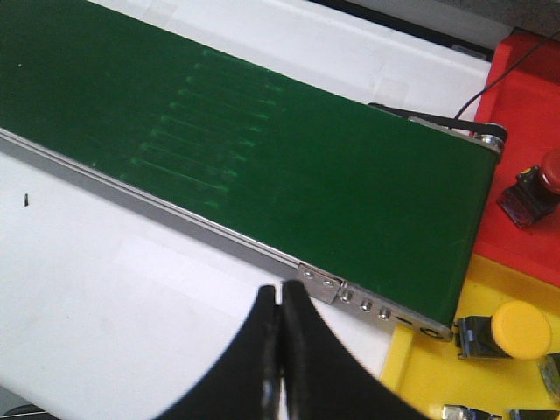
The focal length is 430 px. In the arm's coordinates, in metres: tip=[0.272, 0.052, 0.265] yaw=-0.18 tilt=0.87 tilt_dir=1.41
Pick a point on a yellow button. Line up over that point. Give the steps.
Yellow button: at (507, 332)
Where the gripper would land: (293, 397)
Gap right in the picture ≈ 0.140 m
Gap up in the picture ≈ 0.029 m
Picture right, in the arm's axes = (cos(yaw), sin(yaw)) = (cos(-0.18), sin(-0.18)) = (0.984, -0.179)
Picture up, in the arm's axes = (-sin(yaw), cos(yaw)) = (0.179, 0.984)
Move = gap right * picture right + gap up * picture up = 0.140 * (0.984, -0.179) + 0.029 * (0.179, 0.984) = (0.143, 0.003) m
Goal = tip + move = (0.272, 0.052) + (0.143, 0.003) = (0.415, 0.055) m
Distance to move = sqrt(0.143^2 + 0.003^2) = 0.143 m
Lined up to begin with (within 0.02 m)? 0.143 >= 0.02, so no
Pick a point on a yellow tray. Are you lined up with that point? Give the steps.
Yellow tray: at (421, 367)
Where the gripper would land: (293, 397)
Gap right in the picture ≈ 0.101 m
Gap up in the picture ≈ 0.018 m
Picture right, in the arm's axes = (cos(yaw), sin(yaw)) = (cos(-0.18), sin(-0.18)) = (0.984, -0.179)
Picture up, in the arm's axes = (-sin(yaw), cos(yaw)) = (0.179, 0.984)
Move = gap right * picture right + gap up * picture up = 0.101 * (0.984, -0.179) + 0.018 * (0.179, 0.984) = (0.103, 0.000) m
Goal = tip + move = (0.272, 0.052) + (0.103, 0.000) = (0.375, 0.052) m
Distance to move = sqrt(0.103^2 + 0.000^2) = 0.103 m
Lined up (within 0.02 m)? 0.103 >= 0.02, so no
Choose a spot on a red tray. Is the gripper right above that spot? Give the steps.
Red tray: at (524, 104)
Where the gripper would land: (293, 397)
Gap right in the picture ≈ 0.250 m
Gap up in the picture ≈ 0.269 m
Picture right, in the arm's axes = (cos(yaw), sin(yaw)) = (cos(-0.18), sin(-0.18)) = (0.984, -0.179)
Picture up, in the arm's axes = (-sin(yaw), cos(yaw)) = (0.179, 0.984)
Move = gap right * picture right + gap up * picture up = 0.250 * (0.984, -0.179) + 0.269 * (0.179, 0.984) = (0.294, 0.220) m
Goal = tip + move = (0.272, 0.052) + (0.294, 0.220) = (0.566, 0.272) m
Distance to move = sqrt(0.294^2 + 0.220^2) = 0.367 m
Lined up (within 0.02 m)? 0.367 >= 0.02, so no
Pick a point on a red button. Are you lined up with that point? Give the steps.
Red button: at (533, 195)
Where the gripper would land: (293, 397)
Gap right in the picture ≈ 0.204 m
Gap up in the picture ≈ 0.143 m
Picture right, in the arm's axes = (cos(yaw), sin(yaw)) = (cos(-0.18), sin(-0.18)) = (0.984, -0.179)
Picture up, in the arm's axes = (-sin(yaw), cos(yaw)) = (0.179, 0.984)
Move = gap right * picture right + gap up * picture up = 0.204 * (0.984, -0.179) + 0.143 * (0.179, 0.984) = (0.226, 0.104) m
Goal = tip + move = (0.272, 0.052) + (0.226, 0.104) = (0.498, 0.156) m
Distance to move = sqrt(0.226^2 + 0.104^2) = 0.249 m
Lined up (within 0.02 m)? 0.249 >= 0.02, so no
